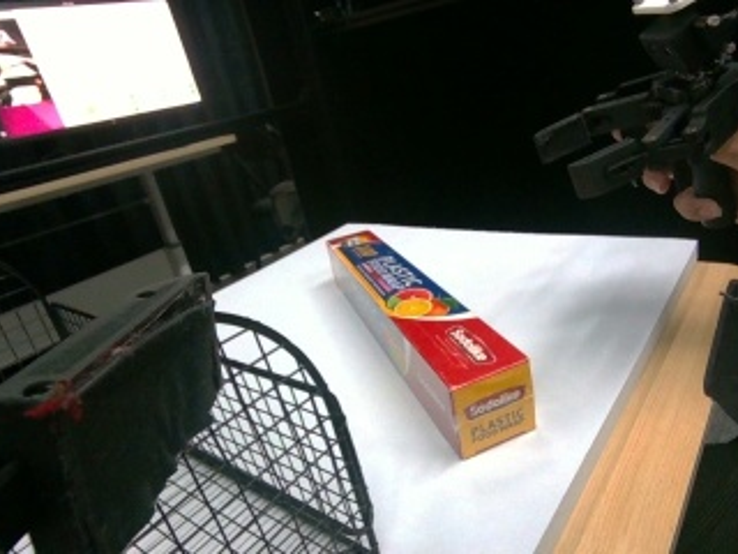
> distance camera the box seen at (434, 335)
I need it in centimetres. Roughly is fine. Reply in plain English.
Around 33 cm.
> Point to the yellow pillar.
I can't find the yellow pillar in this picture.
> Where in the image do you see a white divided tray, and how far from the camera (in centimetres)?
I can't find the white divided tray in this picture.
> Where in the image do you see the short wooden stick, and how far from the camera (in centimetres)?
I can't tell, because I don't see any short wooden stick.
